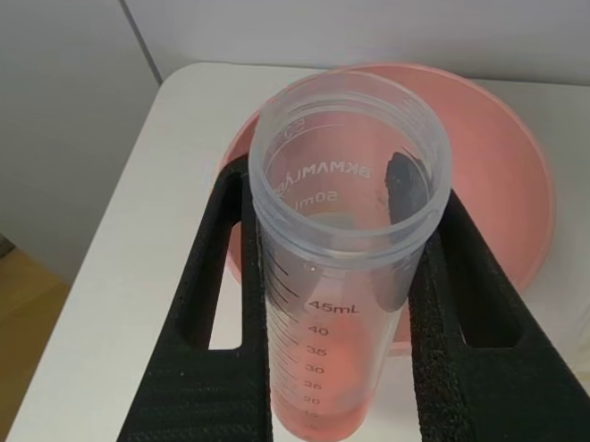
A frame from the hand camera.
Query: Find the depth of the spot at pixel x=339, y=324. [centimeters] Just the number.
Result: 11.1
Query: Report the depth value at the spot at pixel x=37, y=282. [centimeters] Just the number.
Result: 121.0
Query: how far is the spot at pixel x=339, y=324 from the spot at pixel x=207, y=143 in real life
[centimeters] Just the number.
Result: 28.7
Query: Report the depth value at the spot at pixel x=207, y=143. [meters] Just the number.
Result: 0.381
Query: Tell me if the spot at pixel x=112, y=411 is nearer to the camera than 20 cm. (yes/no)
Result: no
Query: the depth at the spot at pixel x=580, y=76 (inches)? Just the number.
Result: 14.2
